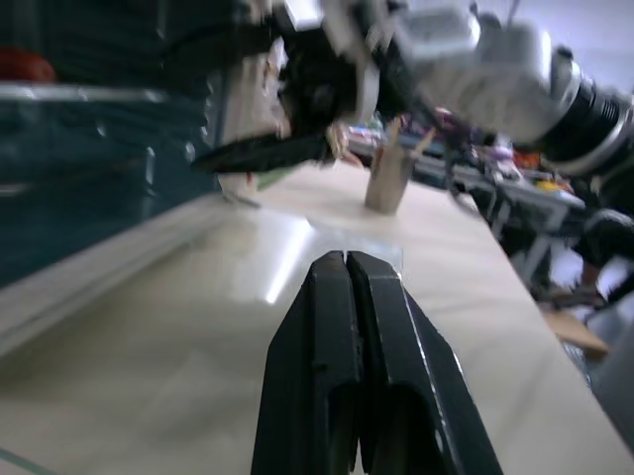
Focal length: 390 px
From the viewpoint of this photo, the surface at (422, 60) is 24 cm away.
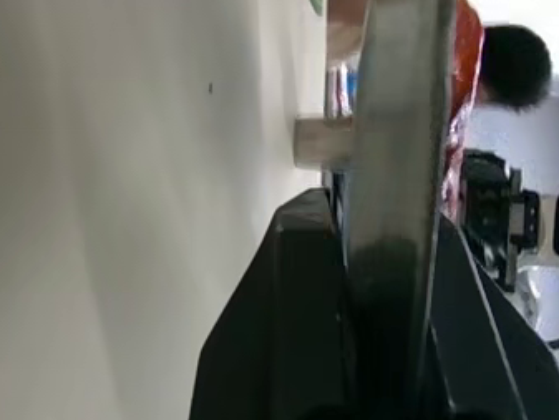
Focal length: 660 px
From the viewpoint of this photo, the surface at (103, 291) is 13 cm away.
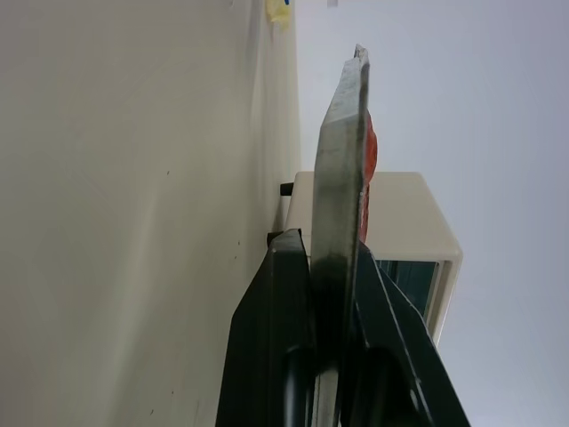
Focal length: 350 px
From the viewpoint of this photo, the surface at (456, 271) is 31 cm away.
